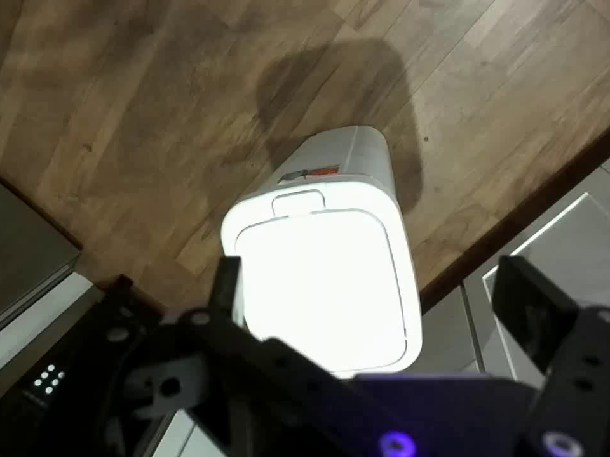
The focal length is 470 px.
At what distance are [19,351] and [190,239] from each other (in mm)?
586

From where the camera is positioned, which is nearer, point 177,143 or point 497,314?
point 497,314

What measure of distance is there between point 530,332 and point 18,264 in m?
1.556

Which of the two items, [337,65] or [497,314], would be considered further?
[337,65]

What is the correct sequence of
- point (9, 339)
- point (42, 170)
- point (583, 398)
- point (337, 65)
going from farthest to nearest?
point (42, 170), point (9, 339), point (337, 65), point (583, 398)

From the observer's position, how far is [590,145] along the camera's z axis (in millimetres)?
1190

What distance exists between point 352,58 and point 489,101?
356 millimetres

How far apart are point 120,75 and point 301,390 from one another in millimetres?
1412

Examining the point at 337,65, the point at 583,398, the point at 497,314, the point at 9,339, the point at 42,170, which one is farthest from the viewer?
the point at 42,170

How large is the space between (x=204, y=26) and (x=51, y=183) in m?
0.746

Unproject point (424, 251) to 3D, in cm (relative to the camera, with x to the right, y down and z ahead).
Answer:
(34.8, 6.8, 138.5)

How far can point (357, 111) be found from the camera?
4.089ft

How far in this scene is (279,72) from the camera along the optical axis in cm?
123.5

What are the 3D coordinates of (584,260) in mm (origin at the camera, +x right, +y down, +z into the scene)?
(541, 62, 931)

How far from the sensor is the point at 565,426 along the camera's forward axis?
0.075 metres

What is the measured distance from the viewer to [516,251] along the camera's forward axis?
1143 millimetres

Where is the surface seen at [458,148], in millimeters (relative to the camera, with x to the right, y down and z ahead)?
(401, -211, 1244)

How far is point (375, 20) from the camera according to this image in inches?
45.23

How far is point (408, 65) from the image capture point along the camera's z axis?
117.8 centimetres

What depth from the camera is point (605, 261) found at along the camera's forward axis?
884 millimetres

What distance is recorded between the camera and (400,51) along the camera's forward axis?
116.8cm

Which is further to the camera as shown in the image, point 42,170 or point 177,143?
point 42,170

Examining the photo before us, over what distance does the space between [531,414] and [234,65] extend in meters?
1.278
